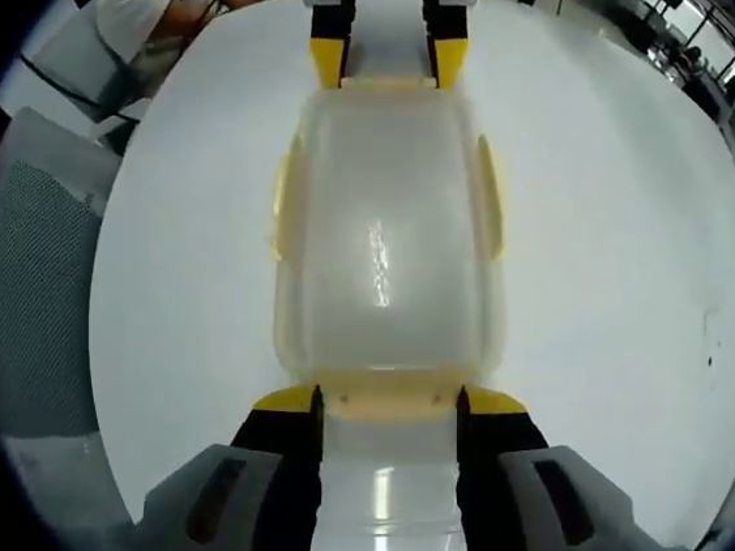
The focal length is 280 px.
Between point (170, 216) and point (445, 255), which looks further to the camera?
point (170, 216)

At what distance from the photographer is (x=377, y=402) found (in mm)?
110

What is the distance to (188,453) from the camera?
0.396ft

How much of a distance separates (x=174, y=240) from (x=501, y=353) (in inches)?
7.98

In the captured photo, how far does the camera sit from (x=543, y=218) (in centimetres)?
13.4

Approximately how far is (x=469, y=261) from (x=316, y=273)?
0.245ft

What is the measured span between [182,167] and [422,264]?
18.1cm

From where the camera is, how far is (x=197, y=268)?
0.466 feet

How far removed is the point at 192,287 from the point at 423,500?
17.5 centimetres

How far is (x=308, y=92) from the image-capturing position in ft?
0.53

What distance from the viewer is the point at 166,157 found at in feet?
0.54

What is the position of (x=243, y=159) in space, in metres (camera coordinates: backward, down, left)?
(-0.154, -0.073, 0.080)

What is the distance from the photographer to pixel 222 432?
0.12 meters

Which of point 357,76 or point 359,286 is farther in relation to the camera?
point 357,76

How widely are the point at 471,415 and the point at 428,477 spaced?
0.07m

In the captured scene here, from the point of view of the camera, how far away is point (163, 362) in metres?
0.13

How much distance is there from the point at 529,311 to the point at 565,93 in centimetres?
20.1

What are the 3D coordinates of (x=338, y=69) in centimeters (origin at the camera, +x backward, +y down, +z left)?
(-13.4, -12.4, 1.9)

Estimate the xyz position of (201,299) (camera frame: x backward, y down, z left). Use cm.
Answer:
(-13.8, 1.4, 9.5)

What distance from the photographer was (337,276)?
13.2 cm

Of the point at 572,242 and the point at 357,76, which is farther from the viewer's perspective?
the point at 357,76
